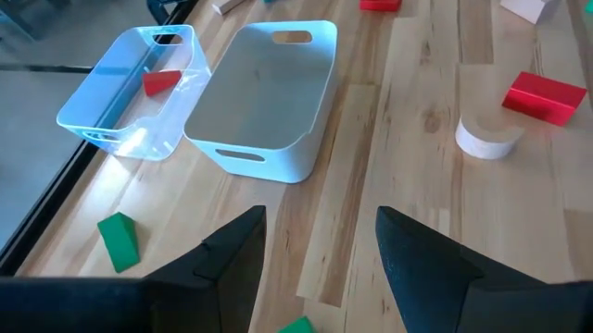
**Say whether the arm needs to shift left or right to align with the red block at (547,98).**
Right

**Along the tool's pointing axis, how far past the tip is the red block at (547,98)? I need it in inches. Roughly is fine.**
9 inches

